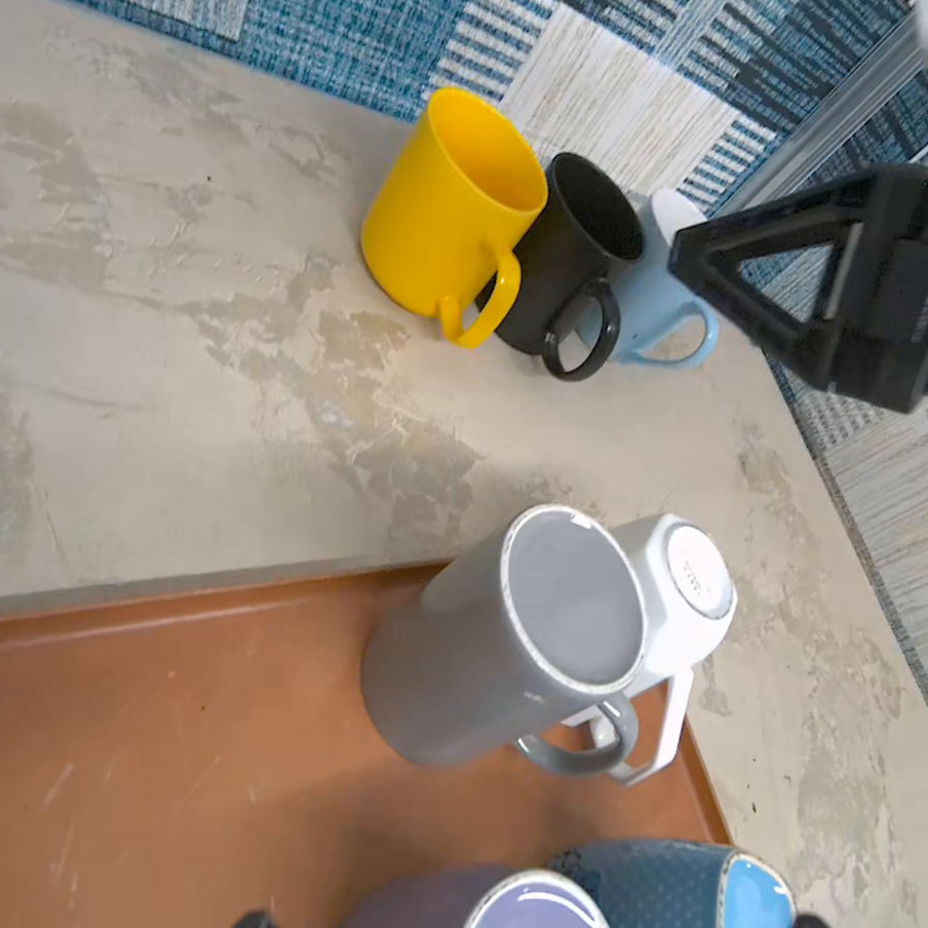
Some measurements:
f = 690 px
Work out whether the yellow mug near <458, 202> or the orange tray near <88, 779> is the more distant one.
Answer: yellow mug
The yellow mug near <458, 202> width? Give it in inches. Leave out the unit.
Answer: 3.1
I'd like the distance from the camera to the grey mug near <519, 643>. Give it in inches. Leave out the unit.
Answer: 9.6
What's the distance from my viewpoint to the white mug near <684, 578>? Give it in inches. Leave out the unit.
Answer: 12.7
